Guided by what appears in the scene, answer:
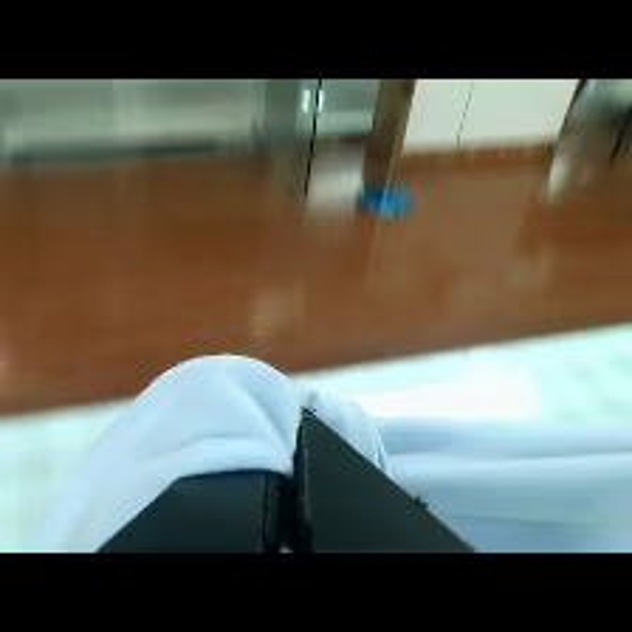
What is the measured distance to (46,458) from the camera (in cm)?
77.3

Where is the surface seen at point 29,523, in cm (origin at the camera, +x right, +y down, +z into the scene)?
(-27.6, 20.5, 70.5)

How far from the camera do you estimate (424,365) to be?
38.16 inches

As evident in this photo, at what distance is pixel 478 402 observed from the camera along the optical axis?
0.920m

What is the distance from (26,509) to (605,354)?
825 millimetres

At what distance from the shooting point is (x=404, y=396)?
0.919m

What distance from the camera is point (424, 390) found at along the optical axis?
929 mm

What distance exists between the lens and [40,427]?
810mm

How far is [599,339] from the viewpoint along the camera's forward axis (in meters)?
1.048

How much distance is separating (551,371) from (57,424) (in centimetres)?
68.0

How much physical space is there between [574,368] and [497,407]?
162mm

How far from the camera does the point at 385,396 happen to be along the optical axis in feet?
3.008

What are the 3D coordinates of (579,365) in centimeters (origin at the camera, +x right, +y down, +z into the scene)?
(41.9, 5.7, 99.5)

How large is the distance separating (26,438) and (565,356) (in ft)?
2.471

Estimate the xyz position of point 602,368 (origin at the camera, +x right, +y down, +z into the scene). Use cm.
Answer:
(45.2, 6.1, 99.5)

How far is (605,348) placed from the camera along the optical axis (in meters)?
1.033
